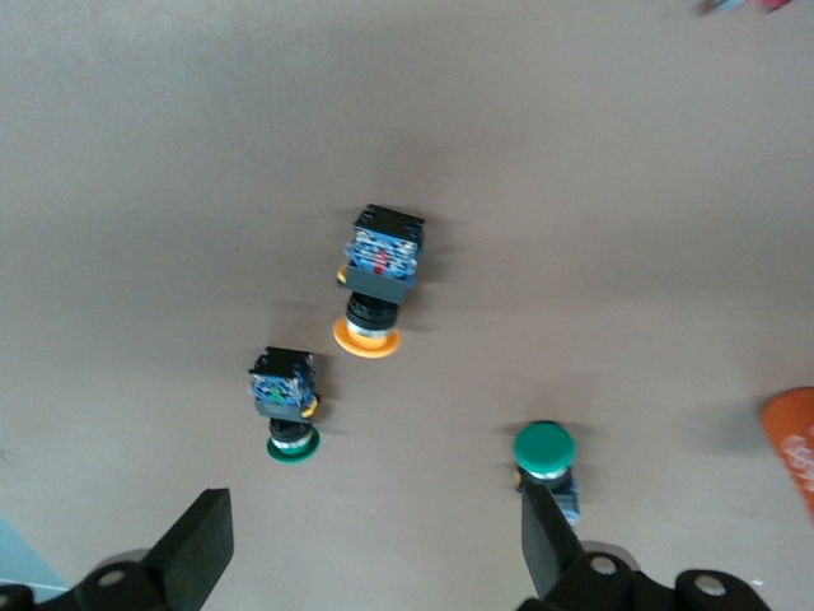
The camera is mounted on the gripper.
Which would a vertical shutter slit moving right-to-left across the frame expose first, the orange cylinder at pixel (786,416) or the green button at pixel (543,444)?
The orange cylinder.
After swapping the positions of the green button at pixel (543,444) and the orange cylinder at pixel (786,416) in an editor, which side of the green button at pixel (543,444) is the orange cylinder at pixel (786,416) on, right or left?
Left.
